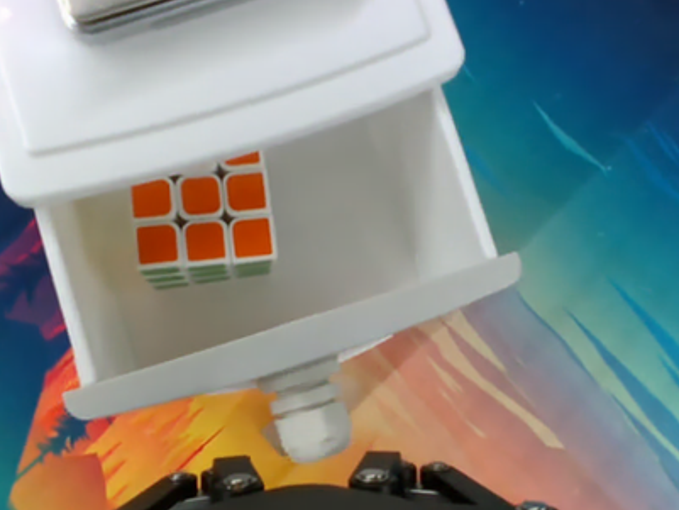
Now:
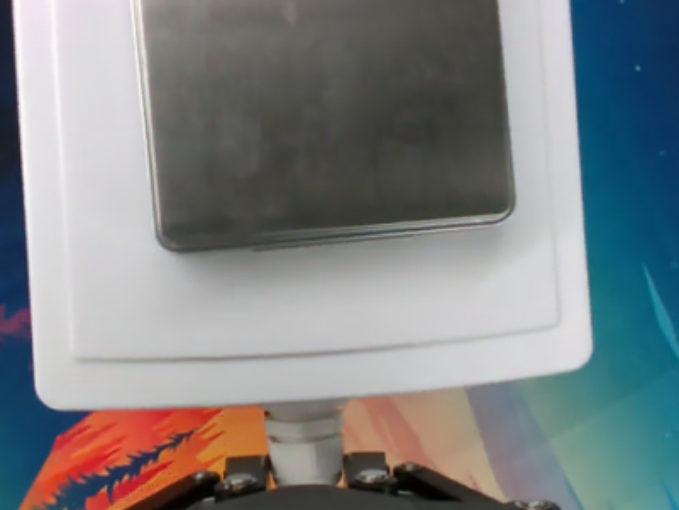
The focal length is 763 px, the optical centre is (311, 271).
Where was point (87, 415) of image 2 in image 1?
[70, 347]
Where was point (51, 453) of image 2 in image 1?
[44, 389]
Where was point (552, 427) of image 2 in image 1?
hidden
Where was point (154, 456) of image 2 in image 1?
hidden
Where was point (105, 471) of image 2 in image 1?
hidden
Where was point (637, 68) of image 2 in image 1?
out of view
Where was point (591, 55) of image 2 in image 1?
out of view
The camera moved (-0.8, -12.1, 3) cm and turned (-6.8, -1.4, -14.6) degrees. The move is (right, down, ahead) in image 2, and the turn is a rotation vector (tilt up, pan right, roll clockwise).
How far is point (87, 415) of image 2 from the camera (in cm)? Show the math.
Match in image 1: (70, 347)
Lens distortion: small
With the camera's turn undone = (70, 347) rotated by (6.8, 1.4, 14.6) degrees = (90, 197)
Parallax in y = 197 - 415 = -218 px
Pixels from centre = 197 - 271 = -74 px
Depth = (focal length * move down - pixels from centre * move ahead) / parallax = (763 * (-12.1) - (-74) * 3) / (-218) = (-9232.3 - (-222)) / (-218) = -9010.3 / (-218) = 41.3 cm
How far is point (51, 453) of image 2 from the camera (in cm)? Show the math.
Match in image 1: (44, 389)
Lens distortion: small
With the camera's turn undone = (44, 389) rotated by (6.8, 1.4, 14.6) degrees = (57, 230)
Parallax in y = 230 - 453 = -223 px
Pixels from centre = 230 - 271 = -41 px
Depth = (focal length * move down - pixels from centre * move ahead) / parallax = (763 * (-12.1) - (-41) * 3) / (-223) = (-9232.3 - (-123)) / (-223) = -9109.3 / (-223) = 40.8 cm
